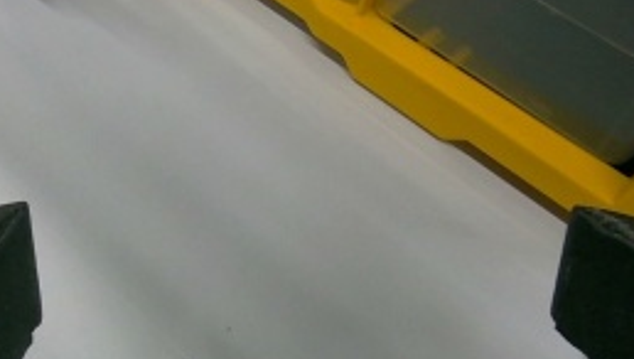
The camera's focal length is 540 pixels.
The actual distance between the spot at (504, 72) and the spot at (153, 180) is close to 5.4 inches.
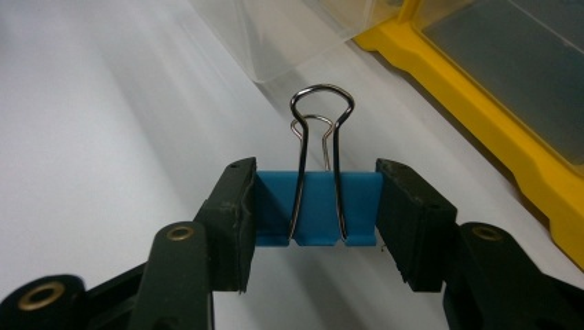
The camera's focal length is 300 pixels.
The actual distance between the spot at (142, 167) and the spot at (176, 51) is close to 3.2 inches.
